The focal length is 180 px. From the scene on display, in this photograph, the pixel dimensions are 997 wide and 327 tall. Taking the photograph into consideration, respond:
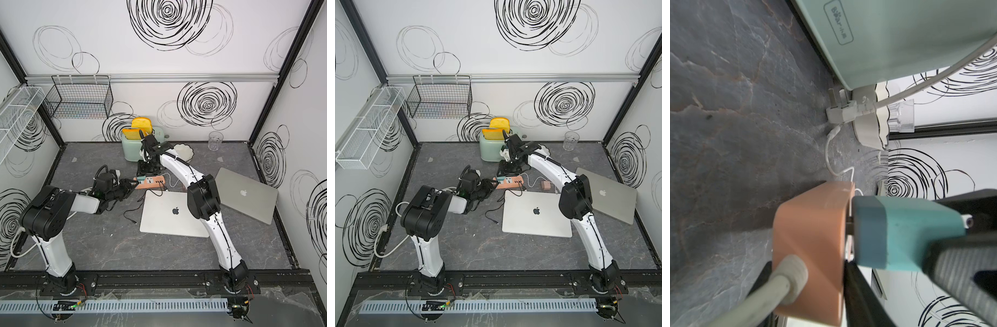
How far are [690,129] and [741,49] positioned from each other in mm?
61

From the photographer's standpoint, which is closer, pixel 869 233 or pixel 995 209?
pixel 869 233

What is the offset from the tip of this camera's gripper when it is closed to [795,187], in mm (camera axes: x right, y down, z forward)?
(-23, -30, 72)

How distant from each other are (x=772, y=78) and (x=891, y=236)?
0.129 meters

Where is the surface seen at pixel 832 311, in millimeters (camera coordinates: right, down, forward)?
(-1, 59, 77)

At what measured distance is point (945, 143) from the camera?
0.755 m

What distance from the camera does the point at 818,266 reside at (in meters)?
0.078

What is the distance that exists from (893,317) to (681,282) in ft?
2.538

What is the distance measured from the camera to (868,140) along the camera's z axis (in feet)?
1.099

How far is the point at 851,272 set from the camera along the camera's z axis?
83mm

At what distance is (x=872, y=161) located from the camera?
481 mm

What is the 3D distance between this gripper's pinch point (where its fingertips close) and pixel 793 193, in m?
0.077

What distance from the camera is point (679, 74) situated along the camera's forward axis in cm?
7.8

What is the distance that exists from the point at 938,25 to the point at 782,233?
0.187m

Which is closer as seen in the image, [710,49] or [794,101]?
[710,49]

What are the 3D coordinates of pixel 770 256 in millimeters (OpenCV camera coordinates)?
(-47, 65, 131)

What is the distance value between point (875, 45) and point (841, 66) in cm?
3.9

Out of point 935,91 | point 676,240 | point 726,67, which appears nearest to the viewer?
point 676,240

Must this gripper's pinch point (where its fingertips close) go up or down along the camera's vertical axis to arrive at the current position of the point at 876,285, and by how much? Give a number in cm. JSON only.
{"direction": "down", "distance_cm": 25.4}

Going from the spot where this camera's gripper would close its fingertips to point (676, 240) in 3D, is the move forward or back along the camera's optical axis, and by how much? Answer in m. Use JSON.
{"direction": "back", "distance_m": 0.018}

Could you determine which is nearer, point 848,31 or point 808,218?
point 808,218

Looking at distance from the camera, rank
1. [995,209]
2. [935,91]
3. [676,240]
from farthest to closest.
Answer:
1. [935,91]
2. [995,209]
3. [676,240]

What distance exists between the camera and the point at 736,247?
10.4 cm

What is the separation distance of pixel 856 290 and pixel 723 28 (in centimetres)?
14.4

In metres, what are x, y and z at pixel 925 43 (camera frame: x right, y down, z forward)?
(0.079, -0.099, 0.175)

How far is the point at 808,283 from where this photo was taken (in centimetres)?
7.8

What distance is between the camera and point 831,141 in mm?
243
